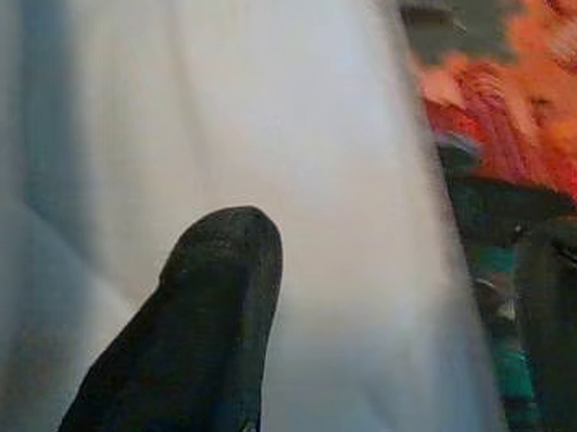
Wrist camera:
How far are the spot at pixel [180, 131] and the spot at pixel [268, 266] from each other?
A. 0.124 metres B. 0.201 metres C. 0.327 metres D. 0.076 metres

D.

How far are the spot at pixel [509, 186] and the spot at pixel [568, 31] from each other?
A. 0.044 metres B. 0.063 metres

A.

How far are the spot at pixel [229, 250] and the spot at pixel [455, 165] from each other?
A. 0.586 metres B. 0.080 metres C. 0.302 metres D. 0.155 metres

B.

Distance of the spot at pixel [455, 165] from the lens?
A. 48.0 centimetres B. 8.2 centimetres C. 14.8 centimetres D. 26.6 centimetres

C.

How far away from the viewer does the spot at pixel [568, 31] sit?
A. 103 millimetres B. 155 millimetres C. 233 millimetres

B.

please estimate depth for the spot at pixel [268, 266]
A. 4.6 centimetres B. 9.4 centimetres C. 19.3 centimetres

B.

